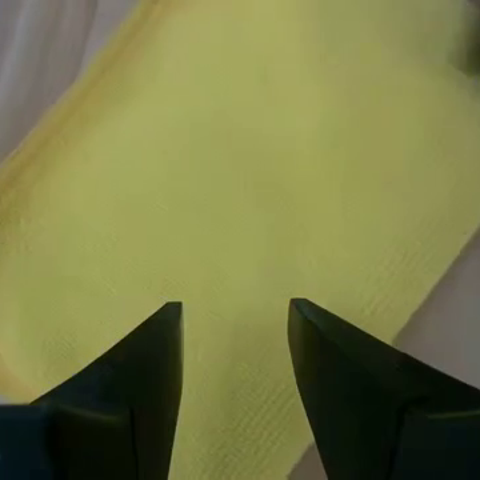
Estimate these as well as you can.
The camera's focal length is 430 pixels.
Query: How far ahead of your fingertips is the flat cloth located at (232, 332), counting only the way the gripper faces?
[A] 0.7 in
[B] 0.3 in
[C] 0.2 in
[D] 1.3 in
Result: D
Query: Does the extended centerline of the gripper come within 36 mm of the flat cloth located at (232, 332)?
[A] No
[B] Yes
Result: B
